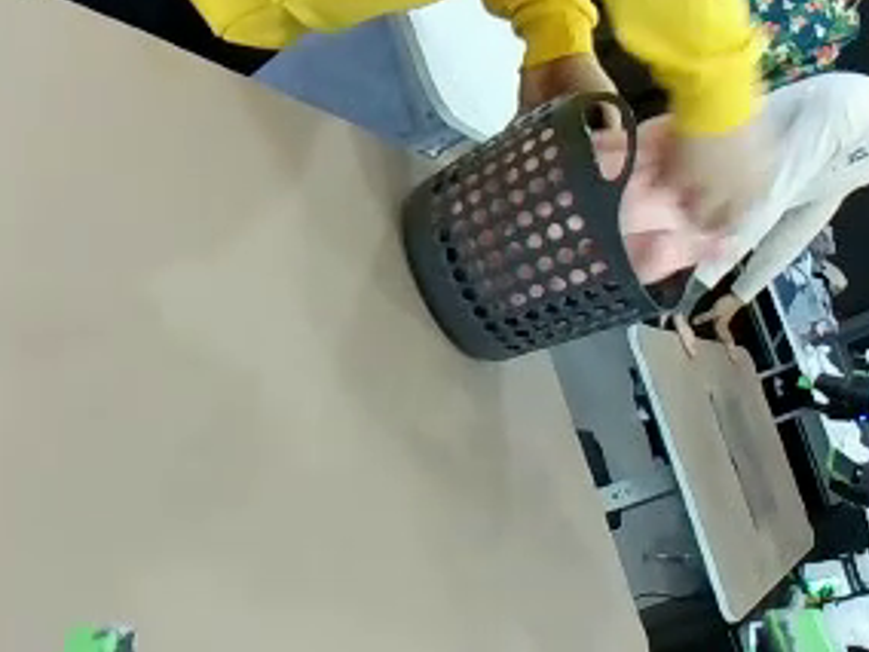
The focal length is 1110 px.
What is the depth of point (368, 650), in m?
0.729
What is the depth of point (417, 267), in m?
1.015
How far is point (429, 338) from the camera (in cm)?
100.3
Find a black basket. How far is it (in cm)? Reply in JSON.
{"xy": [521, 261], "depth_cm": 96.8}
